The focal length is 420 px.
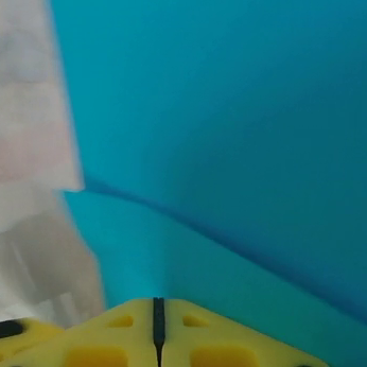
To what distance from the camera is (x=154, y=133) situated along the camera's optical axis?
87 mm

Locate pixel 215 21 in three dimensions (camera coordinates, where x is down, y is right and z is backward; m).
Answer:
(-0.026, 0.005, -0.067)

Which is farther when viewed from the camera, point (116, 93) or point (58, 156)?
point (58, 156)

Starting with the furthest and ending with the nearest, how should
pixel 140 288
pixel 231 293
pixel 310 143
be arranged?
pixel 140 288, pixel 231 293, pixel 310 143

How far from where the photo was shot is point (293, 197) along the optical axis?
6.9 cm

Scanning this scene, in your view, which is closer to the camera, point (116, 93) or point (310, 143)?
point (310, 143)

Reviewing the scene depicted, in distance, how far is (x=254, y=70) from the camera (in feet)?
0.213

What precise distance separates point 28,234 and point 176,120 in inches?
4.24

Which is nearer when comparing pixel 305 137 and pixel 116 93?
pixel 305 137

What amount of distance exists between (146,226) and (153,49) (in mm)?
42

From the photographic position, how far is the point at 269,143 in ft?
0.224

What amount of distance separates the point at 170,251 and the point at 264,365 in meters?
0.037

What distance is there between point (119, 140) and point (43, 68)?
3.6 cm

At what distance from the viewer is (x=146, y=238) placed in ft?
0.334

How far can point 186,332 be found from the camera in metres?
0.075

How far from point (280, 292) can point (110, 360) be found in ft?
0.104

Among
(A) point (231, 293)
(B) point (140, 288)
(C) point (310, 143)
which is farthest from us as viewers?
(B) point (140, 288)

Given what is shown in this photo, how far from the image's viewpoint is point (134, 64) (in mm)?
84

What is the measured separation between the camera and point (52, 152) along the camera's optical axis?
124 millimetres

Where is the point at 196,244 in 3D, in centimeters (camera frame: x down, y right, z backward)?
(1.3, 0.3, -8.9)

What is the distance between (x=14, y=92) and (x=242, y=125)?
0.295 feet

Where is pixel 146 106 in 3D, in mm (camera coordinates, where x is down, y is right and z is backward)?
(-16, -8, -85)

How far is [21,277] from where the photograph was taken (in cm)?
18.9
